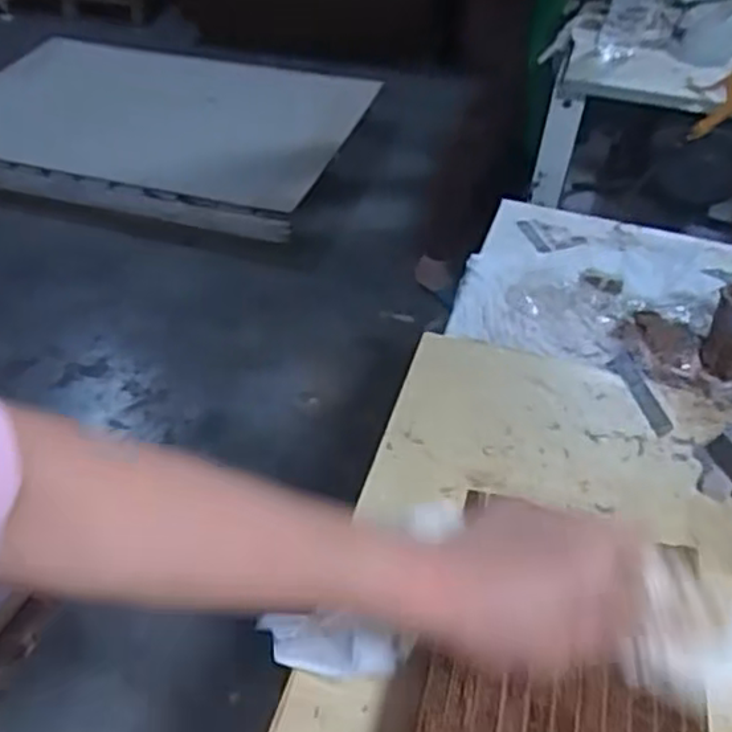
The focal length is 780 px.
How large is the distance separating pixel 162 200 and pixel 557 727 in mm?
2302

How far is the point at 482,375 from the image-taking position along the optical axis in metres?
0.70

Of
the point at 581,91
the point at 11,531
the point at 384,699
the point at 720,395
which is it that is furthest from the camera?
the point at 581,91

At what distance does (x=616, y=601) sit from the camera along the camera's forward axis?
1.318 feet

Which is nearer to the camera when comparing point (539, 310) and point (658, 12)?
point (539, 310)

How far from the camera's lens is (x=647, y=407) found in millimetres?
689

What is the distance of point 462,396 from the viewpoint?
0.68m

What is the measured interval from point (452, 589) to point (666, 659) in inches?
4.69

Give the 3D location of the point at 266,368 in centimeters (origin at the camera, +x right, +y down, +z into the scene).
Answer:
(-28.0, 1.1, 214.8)

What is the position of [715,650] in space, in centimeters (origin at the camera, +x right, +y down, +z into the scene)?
(17.3, 14.3, 40.5)

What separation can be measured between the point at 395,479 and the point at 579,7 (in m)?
1.24

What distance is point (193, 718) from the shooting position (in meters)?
1.24

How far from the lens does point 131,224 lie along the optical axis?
2.46 m

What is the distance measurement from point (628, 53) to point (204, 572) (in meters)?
1.21

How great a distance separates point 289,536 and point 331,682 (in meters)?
0.16

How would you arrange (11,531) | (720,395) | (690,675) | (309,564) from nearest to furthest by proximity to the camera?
1. (11,531)
2. (309,564)
3. (690,675)
4. (720,395)

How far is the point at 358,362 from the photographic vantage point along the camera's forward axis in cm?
217.0

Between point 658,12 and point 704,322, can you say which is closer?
point 704,322

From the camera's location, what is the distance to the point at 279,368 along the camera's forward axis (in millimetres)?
2188

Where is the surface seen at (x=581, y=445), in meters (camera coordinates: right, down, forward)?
(0.171, 0.066, 0.651)

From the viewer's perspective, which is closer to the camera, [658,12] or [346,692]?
[346,692]

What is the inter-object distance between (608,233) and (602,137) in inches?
31.47

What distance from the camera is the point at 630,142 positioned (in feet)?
4.82
